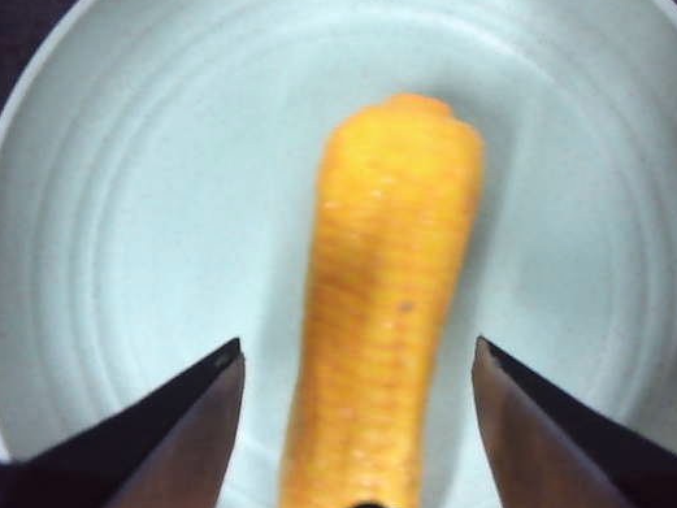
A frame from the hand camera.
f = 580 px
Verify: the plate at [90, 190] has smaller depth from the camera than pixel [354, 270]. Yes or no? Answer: no
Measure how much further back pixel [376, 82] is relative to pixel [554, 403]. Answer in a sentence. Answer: How much farther pixel [376, 82] is than pixel [554, 403] from the camera: 6.6 centimetres.
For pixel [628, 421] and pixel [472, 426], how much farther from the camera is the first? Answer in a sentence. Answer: Relative to the camera, pixel [628, 421] is deeper than pixel [472, 426] by 3.9 centimetres.
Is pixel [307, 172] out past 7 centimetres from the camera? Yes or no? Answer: yes
